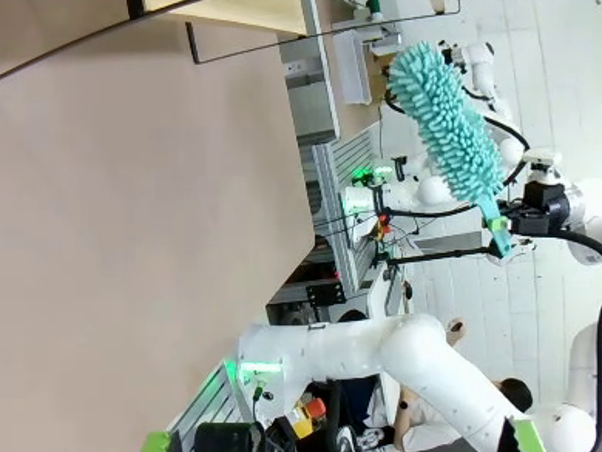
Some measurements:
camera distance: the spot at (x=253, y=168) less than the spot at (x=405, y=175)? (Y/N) Y
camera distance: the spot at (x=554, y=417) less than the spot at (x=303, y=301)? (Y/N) Y
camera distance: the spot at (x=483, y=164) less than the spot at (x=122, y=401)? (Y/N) N
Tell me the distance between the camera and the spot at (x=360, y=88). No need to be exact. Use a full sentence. The spot at (x=360, y=88) sits 2.23 metres from the camera.
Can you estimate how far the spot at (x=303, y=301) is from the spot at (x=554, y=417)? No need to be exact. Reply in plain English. Straight-line distance, the spot at (x=554, y=417) to the spot at (x=303, y=301): 1.32 metres.
